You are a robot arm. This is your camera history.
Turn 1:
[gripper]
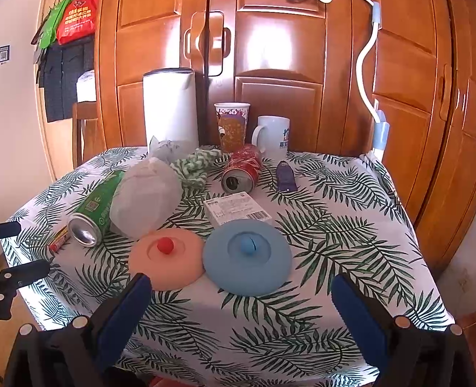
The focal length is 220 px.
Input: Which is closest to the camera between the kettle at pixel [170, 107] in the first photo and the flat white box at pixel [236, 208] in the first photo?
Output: flat white box
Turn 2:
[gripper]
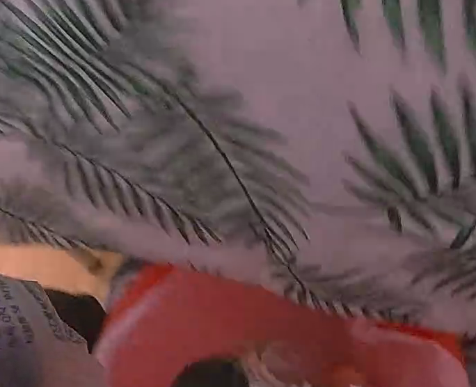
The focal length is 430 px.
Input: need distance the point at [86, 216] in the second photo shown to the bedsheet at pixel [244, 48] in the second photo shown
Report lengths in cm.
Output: 19.0
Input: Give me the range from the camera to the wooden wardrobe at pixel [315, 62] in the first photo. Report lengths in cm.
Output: 50.1
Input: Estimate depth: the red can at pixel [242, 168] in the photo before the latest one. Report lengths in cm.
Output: 35.3
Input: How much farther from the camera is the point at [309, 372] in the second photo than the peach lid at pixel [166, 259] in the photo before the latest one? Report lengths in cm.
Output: 23.7
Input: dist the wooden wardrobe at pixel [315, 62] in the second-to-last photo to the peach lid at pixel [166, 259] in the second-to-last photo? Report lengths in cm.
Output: 57.9
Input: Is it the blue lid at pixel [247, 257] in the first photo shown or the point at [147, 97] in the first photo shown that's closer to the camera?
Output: blue lid at pixel [247, 257] in the first photo shown
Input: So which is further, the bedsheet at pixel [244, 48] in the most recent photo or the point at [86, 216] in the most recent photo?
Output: point at [86, 216] in the most recent photo
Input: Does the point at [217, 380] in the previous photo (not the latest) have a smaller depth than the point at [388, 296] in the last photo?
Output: No
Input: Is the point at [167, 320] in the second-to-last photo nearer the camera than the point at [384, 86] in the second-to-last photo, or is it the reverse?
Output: point at [167, 320] in the second-to-last photo
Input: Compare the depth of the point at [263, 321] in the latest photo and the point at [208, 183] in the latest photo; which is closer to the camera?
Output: point at [208, 183] in the latest photo
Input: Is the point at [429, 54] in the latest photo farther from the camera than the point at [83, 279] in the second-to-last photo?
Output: No
